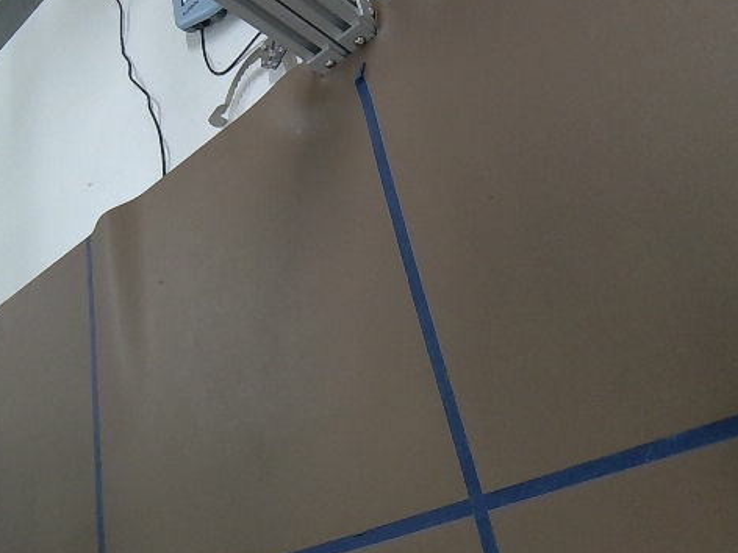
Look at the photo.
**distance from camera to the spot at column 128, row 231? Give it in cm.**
It's about 75.7 cm away.

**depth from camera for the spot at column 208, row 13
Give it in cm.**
Looks like 91.4 cm.

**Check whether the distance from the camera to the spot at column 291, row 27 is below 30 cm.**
no

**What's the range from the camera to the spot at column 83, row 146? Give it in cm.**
109.2 cm.

